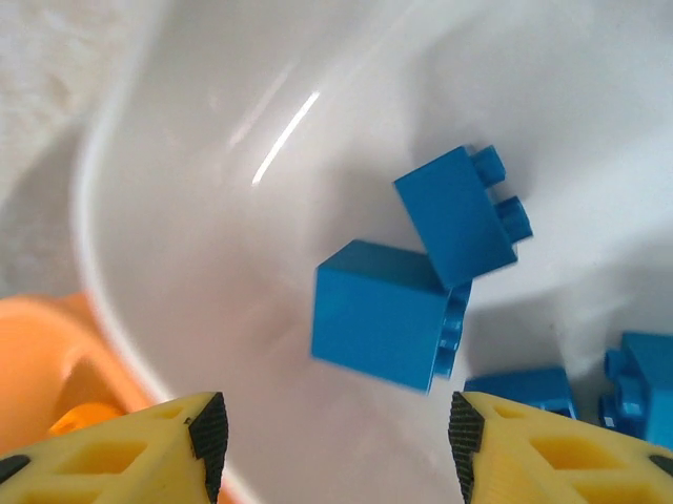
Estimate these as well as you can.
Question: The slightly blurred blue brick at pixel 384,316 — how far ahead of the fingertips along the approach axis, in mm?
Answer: 30 mm

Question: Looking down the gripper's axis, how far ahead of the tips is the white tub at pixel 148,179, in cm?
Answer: 4.1 cm

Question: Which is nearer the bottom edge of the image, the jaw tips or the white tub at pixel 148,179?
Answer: the jaw tips

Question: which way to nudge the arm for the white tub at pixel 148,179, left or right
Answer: left

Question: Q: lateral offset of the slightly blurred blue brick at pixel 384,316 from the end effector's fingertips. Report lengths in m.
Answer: right: 0.013 m

